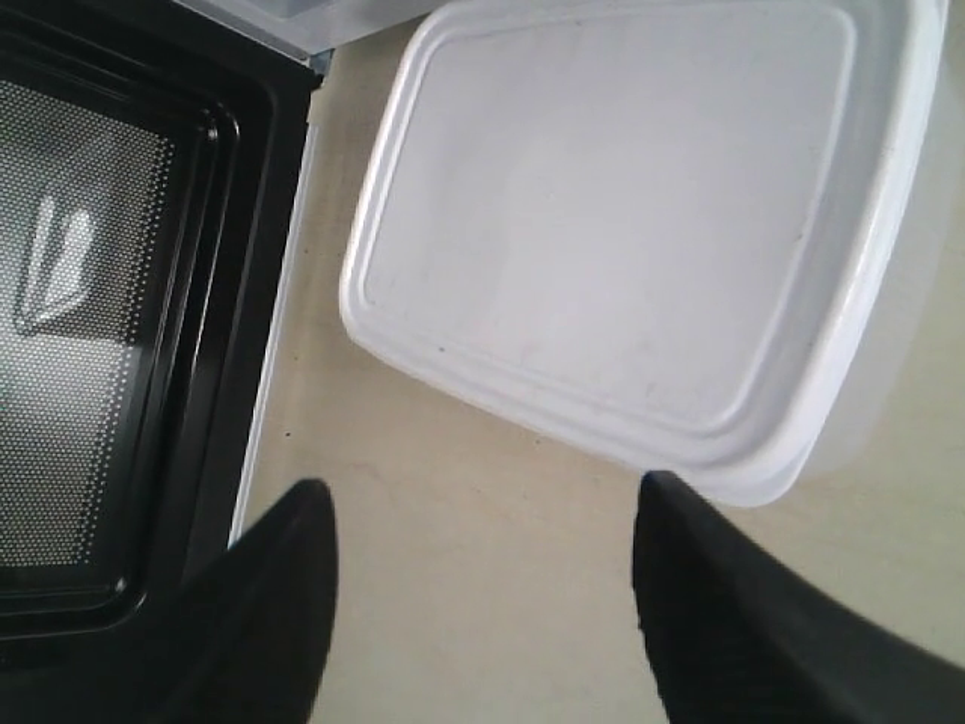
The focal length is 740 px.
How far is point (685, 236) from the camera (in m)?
0.198
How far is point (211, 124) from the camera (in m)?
0.387
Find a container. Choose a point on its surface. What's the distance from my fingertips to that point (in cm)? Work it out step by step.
Where the fingertips would meet: at (476, 528), depth ≈ 12.0 cm
Container: at (618, 227), depth ≈ 21.4 cm
Forward = object depth − fingertip depth = 21.4 − 12.0 = 9.4 cm
Right of the fingertips ≈ 4.1 cm
Down from the fingertips ≈ -6.2 cm
Distance = √(forward² + right² + down²) = √(9.4² + 4.1² + (-6.2)²) = 12.0 cm
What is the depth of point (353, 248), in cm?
30.1
